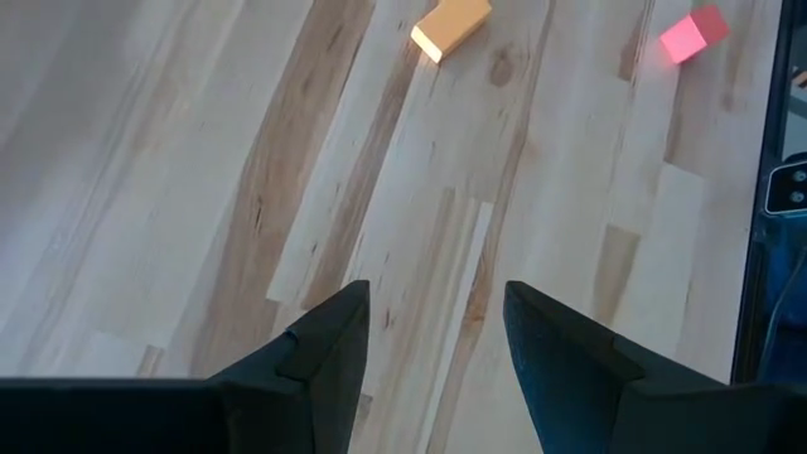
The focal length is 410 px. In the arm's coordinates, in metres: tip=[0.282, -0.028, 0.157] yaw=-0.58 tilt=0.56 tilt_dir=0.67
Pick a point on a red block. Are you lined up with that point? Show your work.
Red block: at (701, 29)
Where the gripper would land: (374, 304)
Error right in the image ~ 0.259 m
Error up in the image ~ 0.216 m
Image right, in the arm's axes = (cos(yaw), sin(yaw)) = (cos(-0.58), sin(-0.58)) = (0.836, -0.548)
Image up, in the arm's axes = (-sin(yaw), cos(yaw)) = (0.548, 0.836)
Move = error right * image right + error up * image up = 0.259 * (0.836, -0.548) + 0.216 * (0.548, 0.836) = (0.335, 0.039) m
Goal = tip + move = (0.282, -0.028) + (0.335, 0.039) = (0.617, 0.011) m
Distance to move = sqrt(0.335**2 + 0.039**2) = 0.337 m
Lined up (within 0.02 m)? 0.337 >= 0.02, so no
